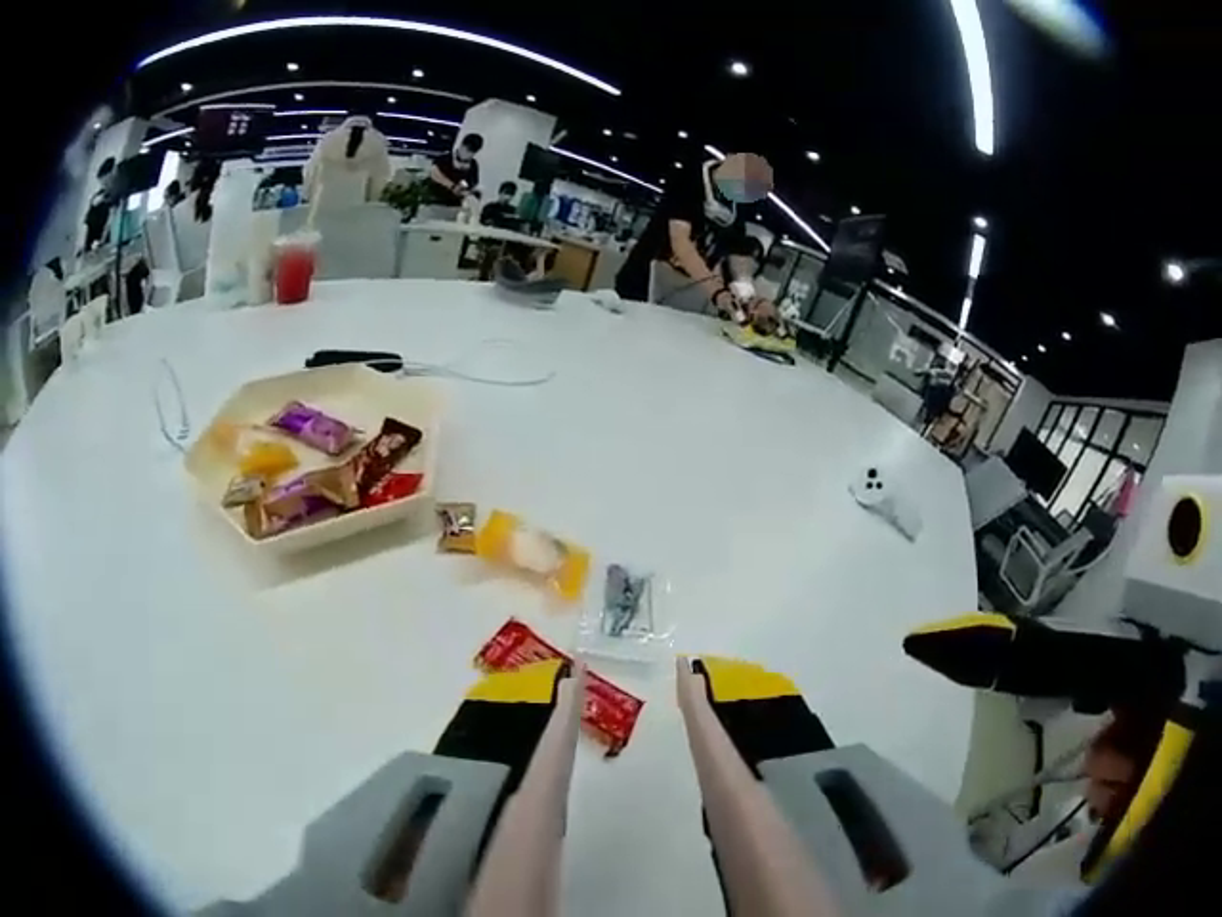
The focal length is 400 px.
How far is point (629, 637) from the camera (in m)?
0.213
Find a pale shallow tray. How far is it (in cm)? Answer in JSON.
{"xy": [354, 392], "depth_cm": 29.9}
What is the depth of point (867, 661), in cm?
25.3
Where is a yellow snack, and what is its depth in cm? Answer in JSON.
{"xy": [506, 543], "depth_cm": 22.6}
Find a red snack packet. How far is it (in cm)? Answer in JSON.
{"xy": [608, 711], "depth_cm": 16.7}
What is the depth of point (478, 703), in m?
0.081
